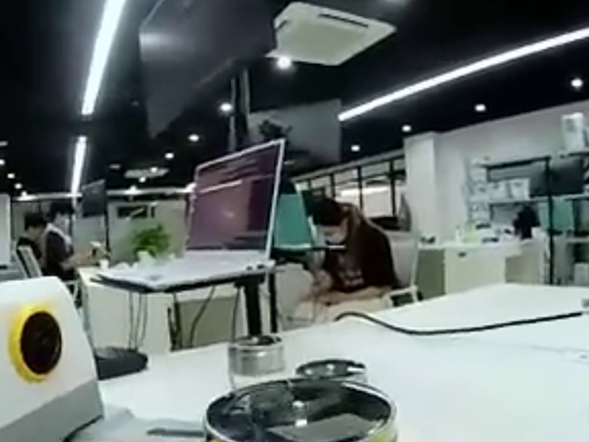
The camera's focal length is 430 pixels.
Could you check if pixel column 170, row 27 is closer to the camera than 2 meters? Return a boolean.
true
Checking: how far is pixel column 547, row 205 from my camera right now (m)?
3.4
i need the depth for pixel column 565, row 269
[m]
4.4
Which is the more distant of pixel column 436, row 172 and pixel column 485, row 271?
pixel column 436, row 172
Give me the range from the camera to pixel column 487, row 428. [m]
0.3
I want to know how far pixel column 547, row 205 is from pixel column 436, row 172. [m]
2.4
